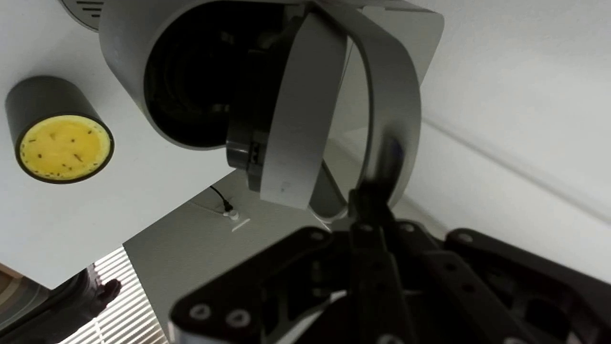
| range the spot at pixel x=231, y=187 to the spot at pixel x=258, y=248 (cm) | 24.1 |
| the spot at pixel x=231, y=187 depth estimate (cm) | 117.3 |
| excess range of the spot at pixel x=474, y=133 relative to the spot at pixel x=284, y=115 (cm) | 54.7 |
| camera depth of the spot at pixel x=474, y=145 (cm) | 73.0 |
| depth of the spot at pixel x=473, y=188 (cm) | 80.5 |
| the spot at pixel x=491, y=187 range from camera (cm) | 75.7 |
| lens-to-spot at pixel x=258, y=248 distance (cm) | 105.0 |
